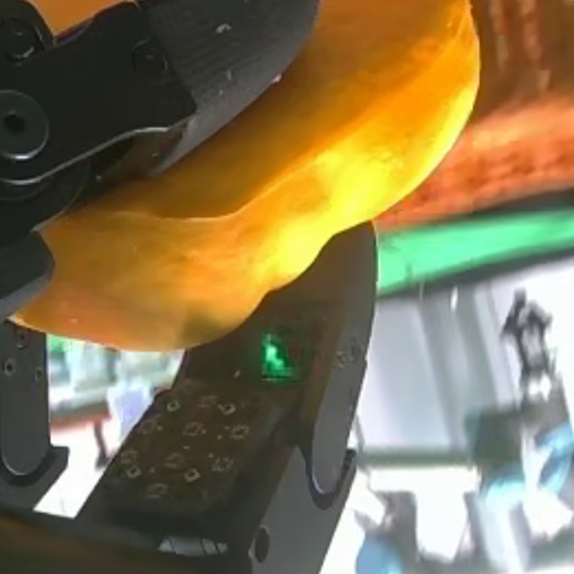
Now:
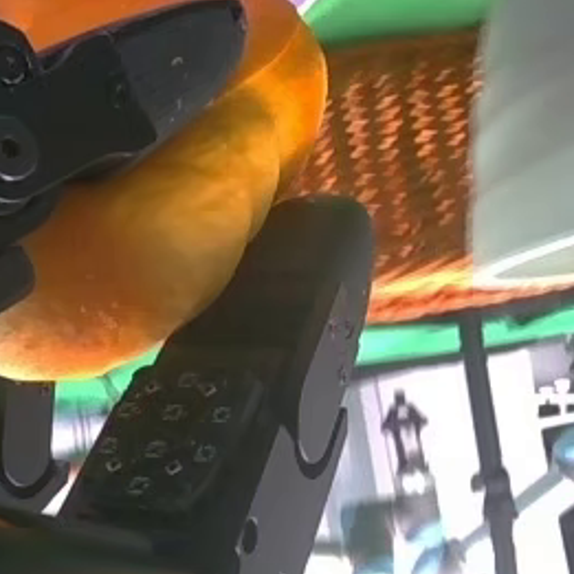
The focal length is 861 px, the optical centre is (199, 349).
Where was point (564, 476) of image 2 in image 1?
out of view
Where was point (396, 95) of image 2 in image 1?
out of view
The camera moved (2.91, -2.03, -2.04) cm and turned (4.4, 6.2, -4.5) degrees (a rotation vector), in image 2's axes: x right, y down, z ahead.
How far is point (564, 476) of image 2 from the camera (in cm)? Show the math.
In image 1: out of view, so can't triangulate
Depth by eye ≈ 160.1 cm
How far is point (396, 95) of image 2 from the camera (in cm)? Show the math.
In image 1: out of view, so can't triangulate
Depth by eye ≈ 28.5 cm
